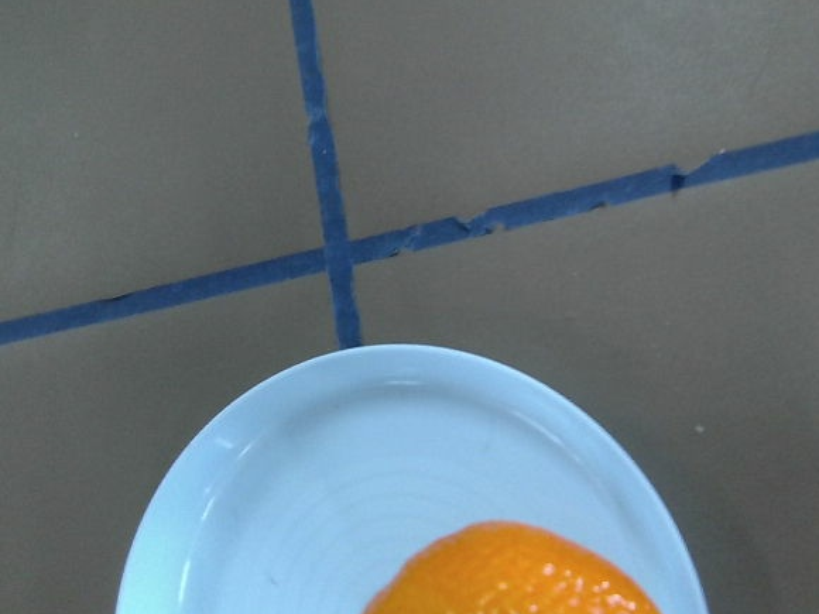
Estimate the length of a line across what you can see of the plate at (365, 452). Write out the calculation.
True span ≈ 16.9 cm
Edge pixels: (150, 505), (661, 501)
Span in pixels = √((661 - 150)² + (505 - 501)²) = 511 px
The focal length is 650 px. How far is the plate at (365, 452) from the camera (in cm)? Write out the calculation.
Depth = focal length × true span / span in pixels = 650 × 16.9 / 511 = 21.5 cm
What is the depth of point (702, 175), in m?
0.227
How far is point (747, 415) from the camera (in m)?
0.208
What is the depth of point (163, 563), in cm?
22.8
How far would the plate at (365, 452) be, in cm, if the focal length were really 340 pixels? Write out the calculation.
Depth = focal length × true span / span in pixels = 340 × 16.9 / 511 = 11.2 cm
